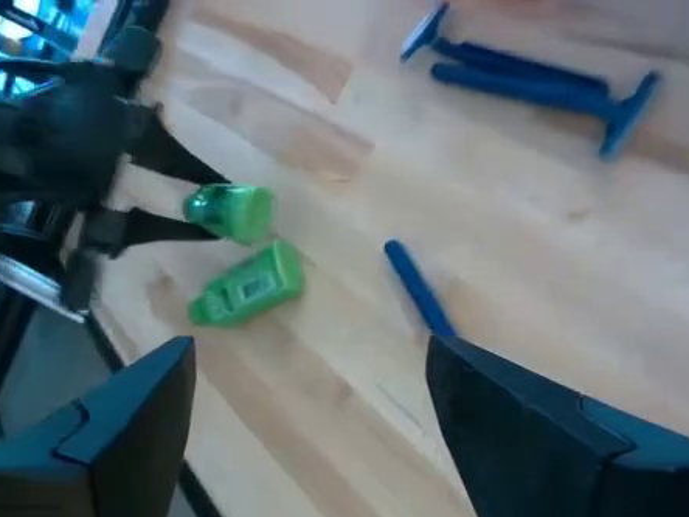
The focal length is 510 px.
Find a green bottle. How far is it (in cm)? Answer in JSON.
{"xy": [261, 281], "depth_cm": 33.8}
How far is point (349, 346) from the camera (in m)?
0.314
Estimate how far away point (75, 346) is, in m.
0.539
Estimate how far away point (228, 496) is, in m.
0.359
